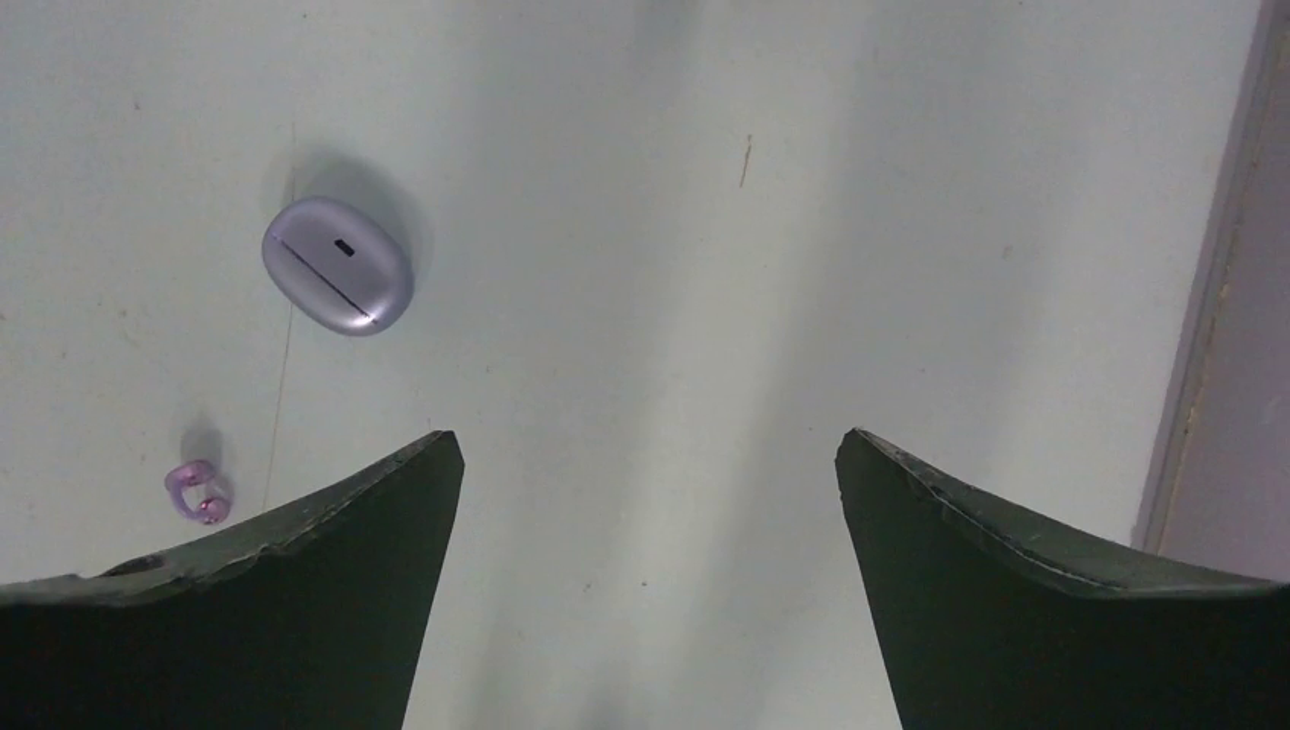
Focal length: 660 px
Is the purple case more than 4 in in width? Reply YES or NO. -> NO
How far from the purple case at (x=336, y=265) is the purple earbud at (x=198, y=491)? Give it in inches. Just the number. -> 4.8
